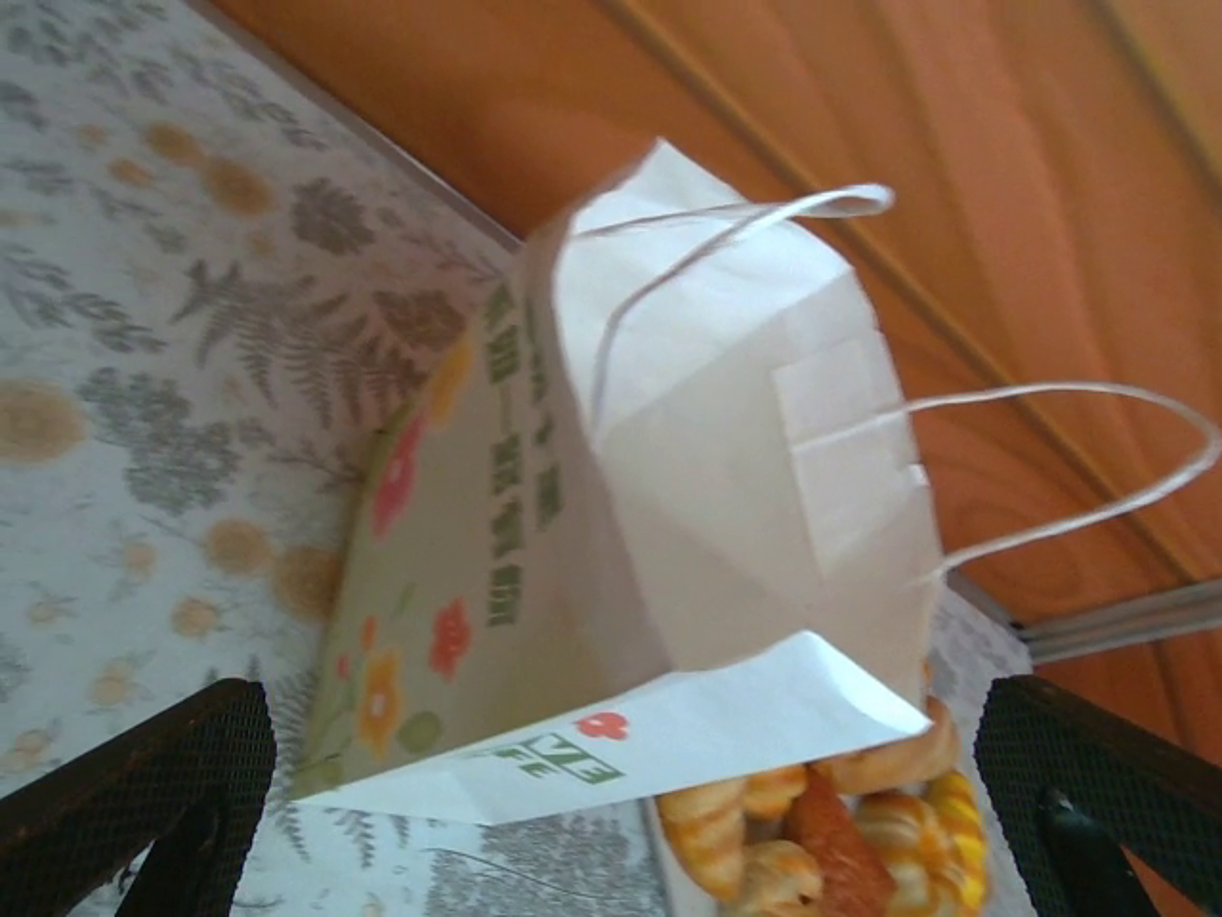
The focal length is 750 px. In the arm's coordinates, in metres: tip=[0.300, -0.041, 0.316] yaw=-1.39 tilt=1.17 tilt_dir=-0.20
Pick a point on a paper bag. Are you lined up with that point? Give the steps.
Paper bag: pixel (631, 581)
Going straight down, the gripper lands at: (122, 857)
Offset right in the image ~ 0.045 m
Offset up in the image ~ 0.047 m
Image right, in the arm's axes = (cos(yaw), sin(yaw)) = (cos(-1.39), sin(-1.39)) = (0.180, -0.984)
Image up, in the arm's axes = (-sin(yaw), cos(yaw)) = (0.984, 0.180)
Move = offset right * image right + offset up * image up = 0.045 * (0.180, -0.984) + 0.047 * (0.984, 0.180) = (0.054, -0.036) m
Goal = tip + move = (0.300, -0.041) + (0.054, -0.036) = (0.354, -0.077) m
Length of the move = sqrt(0.054**2 + (-0.036)**2) = 0.065 m
Lined up (within 0.02 m)? 0.065 >= 0.02, so no
